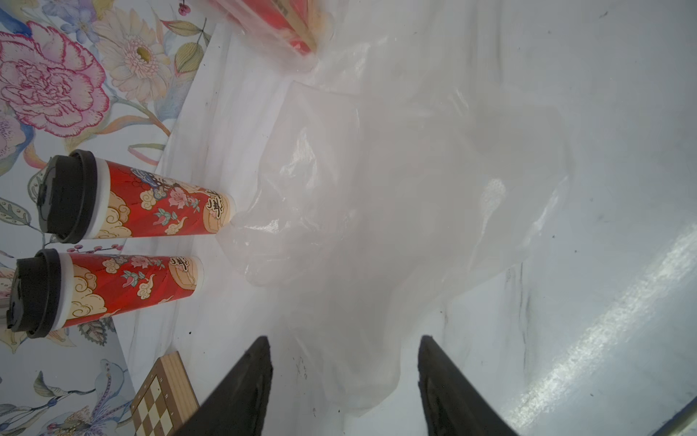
Question: In the direction the gripper is pointing, how far off is the empty bag seen at x=396, y=208? Reply in plain English.
Answer: Only counting the approach direction, the empty bag seen at x=396, y=208 is forward of the fingertip plane by 16cm.

Question: What lateral offset do the fingertips have to make up to be aligned with the empty bag seen at x=396, y=208? Reply in plain English.
Answer: The left-right offset of the empty bag seen at x=396, y=208 with respect to the end effector is 5cm to the right.

